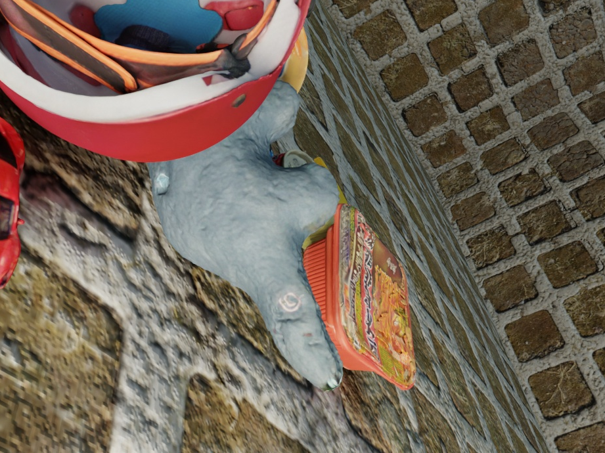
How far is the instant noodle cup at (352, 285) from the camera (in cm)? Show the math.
Edges: (339, 203), (408, 389)
Physical size ~ 21.8 cm
Size in the image = sqrt((408 - 339)**2 + (389 - 203)**2) = 198 px
Focal length ~ 600 px
Distance from the camera = focal length * physical size / size in the image = 600 * 21.8 / 198 = 66.1 cm
